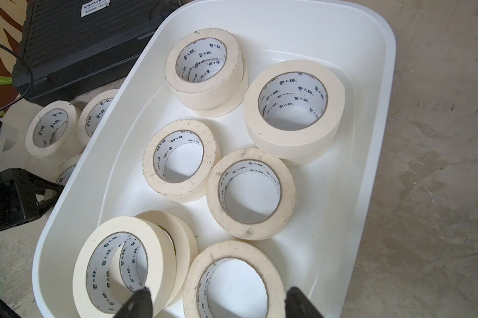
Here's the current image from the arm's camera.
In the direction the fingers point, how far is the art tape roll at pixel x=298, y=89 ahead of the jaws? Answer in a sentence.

Moving straight along its axis, the tool tip reaches the level of the art tape roll at pixel x=298, y=89 after 26.0 centimetres.

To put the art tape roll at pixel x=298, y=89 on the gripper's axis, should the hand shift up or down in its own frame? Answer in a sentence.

In the tool frame, pointing straight at the art tape roll at pixel x=298, y=89 requires the gripper to move up.

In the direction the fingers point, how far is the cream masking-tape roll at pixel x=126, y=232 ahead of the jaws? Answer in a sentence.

Moving straight along its axis, the tool tip reaches the level of the cream masking-tape roll at pixel x=126, y=232 after 14.3 centimetres.

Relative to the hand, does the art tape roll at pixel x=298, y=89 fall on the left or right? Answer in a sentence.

To center on the art tape roll at pixel x=298, y=89, the arm must translate right.

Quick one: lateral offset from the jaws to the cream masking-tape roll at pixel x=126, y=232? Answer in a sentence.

The horizontal offset in the image from the tool tip to the cream masking-tape roll at pixel x=126, y=232 is 10.8 centimetres left.

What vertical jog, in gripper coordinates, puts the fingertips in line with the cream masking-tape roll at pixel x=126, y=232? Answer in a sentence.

The up/down offset of the cream masking-tape roll at pixel x=126, y=232 from the tool axis, in the end effector's frame, is 8.6 centimetres down.

